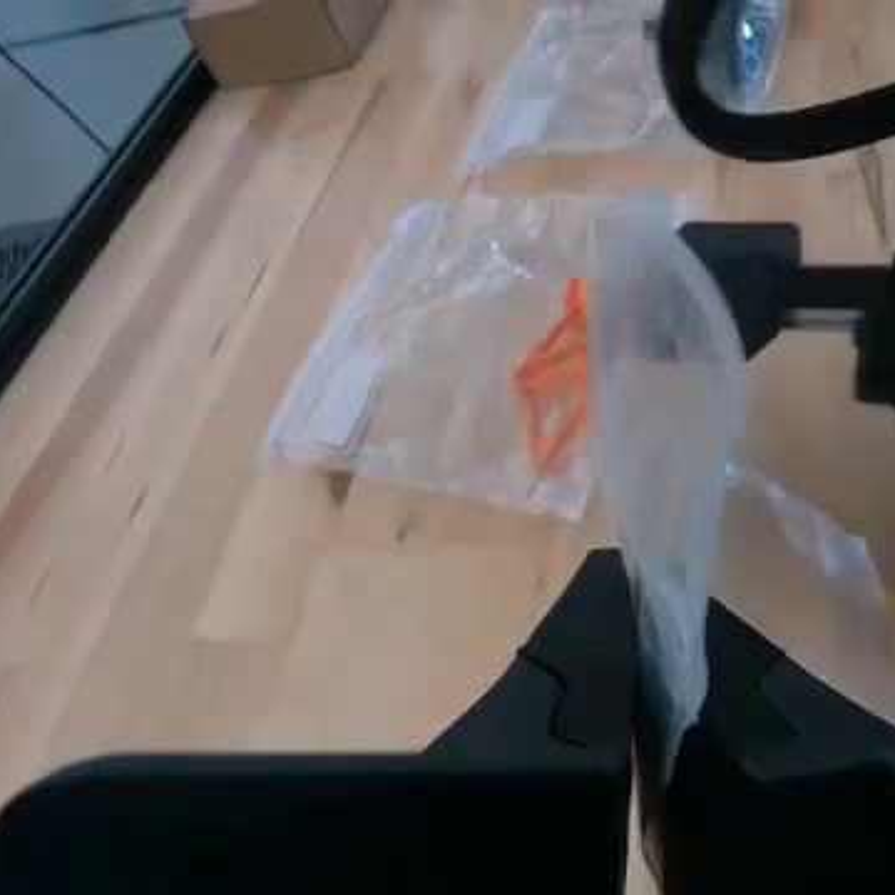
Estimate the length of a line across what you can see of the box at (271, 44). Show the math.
Physical span ≈ 11.4 cm
Edges: (195, 44), (364, 44)
Apparent span = 364 − 195 = 169 px
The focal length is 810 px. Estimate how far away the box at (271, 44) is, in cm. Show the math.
Depth = focal length × physical span ÷ apparent span = 810 × 11.4 ÷ 169 = 54.6 cm
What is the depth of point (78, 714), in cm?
28.5
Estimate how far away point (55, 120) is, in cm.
254.3
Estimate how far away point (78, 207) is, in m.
0.47
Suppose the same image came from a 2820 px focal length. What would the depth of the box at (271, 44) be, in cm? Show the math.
Depth = focal length × physical span ÷ apparent span = 2820 × 11.4 ÷ 169 = 190.2 cm
